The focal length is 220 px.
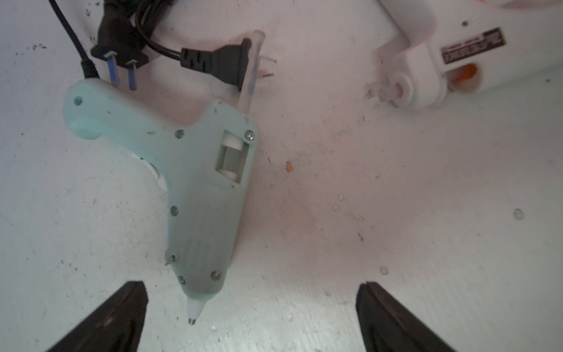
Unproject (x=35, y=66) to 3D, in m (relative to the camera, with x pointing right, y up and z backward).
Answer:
(-0.184, 0.076, -0.144)

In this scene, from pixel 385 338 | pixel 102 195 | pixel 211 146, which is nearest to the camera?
pixel 385 338

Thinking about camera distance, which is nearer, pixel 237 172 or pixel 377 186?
pixel 237 172

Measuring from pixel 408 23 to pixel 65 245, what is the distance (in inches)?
10.02

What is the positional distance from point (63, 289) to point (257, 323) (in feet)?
0.436

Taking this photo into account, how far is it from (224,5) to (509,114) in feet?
0.616

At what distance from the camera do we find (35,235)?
138 mm

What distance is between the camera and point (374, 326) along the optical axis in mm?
90

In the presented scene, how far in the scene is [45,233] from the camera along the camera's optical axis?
0.139m

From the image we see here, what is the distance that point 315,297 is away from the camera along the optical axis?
0.141 metres

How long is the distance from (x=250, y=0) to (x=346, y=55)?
0.242 feet

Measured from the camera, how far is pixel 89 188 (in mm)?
141

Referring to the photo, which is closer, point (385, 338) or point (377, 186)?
point (385, 338)

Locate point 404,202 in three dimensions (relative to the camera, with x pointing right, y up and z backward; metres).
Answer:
(0.072, -0.014, -0.144)

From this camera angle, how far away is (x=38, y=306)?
137 mm

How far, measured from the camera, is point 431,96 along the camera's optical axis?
0.422 ft

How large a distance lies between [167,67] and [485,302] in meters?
0.235

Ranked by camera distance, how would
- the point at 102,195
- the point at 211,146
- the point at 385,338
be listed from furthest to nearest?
1. the point at 102,195
2. the point at 211,146
3. the point at 385,338

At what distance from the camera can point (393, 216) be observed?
14.4 cm

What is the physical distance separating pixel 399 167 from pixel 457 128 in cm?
4.0

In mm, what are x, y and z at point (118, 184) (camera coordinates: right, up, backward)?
(-112, -6, -141)

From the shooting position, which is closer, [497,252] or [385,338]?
[385,338]

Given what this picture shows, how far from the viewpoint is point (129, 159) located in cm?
14.2
